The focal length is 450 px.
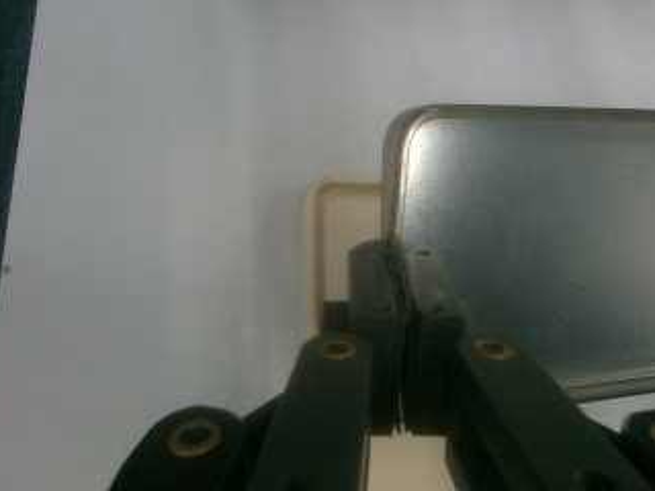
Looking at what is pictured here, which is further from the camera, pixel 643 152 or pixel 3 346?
pixel 3 346

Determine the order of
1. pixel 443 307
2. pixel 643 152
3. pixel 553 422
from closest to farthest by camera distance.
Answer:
1. pixel 553 422
2. pixel 443 307
3. pixel 643 152

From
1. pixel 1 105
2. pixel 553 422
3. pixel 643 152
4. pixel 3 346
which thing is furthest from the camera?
pixel 1 105

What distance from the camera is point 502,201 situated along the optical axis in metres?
0.098

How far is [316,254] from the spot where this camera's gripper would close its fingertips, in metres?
0.073

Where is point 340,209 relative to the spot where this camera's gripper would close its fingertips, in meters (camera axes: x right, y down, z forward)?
(-0.008, -0.022, 0.081)

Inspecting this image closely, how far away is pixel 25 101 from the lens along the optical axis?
191 millimetres

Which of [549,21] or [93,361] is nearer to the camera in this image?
[93,361]

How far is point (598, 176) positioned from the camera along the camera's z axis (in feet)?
0.336

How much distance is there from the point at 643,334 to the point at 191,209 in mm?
164

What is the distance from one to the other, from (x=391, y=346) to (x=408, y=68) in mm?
181

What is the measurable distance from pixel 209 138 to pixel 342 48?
80 millimetres

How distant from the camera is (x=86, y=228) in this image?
17.9cm

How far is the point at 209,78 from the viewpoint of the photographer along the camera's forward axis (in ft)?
0.667

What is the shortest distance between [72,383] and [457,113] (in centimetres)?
16.0

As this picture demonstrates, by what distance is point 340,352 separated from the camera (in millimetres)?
68

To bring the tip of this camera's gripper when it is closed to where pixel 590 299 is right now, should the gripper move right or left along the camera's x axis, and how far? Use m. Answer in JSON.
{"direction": "right", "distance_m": 0.056}

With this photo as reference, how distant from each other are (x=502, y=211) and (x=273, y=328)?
10.6cm

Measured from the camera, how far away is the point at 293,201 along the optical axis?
19.2 centimetres

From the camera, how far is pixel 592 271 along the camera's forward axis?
4.38 inches

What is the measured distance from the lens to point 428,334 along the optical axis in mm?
73

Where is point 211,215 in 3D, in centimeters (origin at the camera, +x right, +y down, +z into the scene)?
(-4.7, -1.2, 18.6)

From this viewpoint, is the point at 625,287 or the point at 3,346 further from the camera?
the point at 3,346

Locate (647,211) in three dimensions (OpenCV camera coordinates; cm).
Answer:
(8.2, -0.9, 11.0)

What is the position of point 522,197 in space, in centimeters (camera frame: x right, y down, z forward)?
(4.5, -1.1, 9.9)

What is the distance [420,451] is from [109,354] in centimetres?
12.2

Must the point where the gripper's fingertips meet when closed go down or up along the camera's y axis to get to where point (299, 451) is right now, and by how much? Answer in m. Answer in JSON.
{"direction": "down", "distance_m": 0.017}
